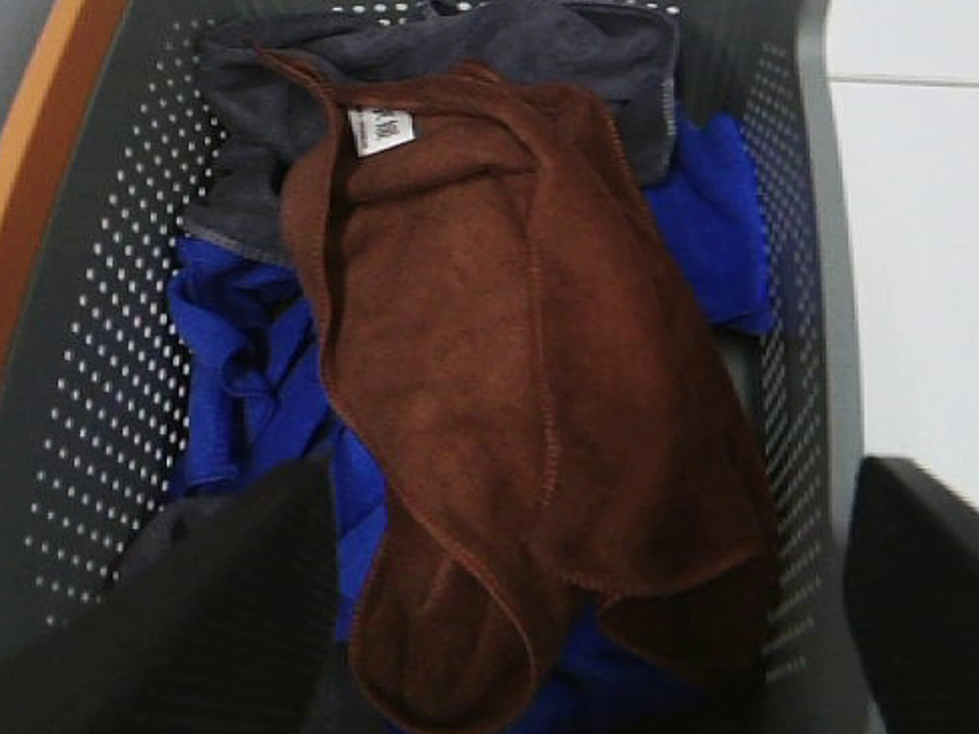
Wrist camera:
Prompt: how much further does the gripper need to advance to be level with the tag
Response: 31.6 centimetres

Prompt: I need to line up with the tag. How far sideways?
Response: 8.4 centimetres left

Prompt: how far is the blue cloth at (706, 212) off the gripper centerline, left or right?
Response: 5.7 centimetres right

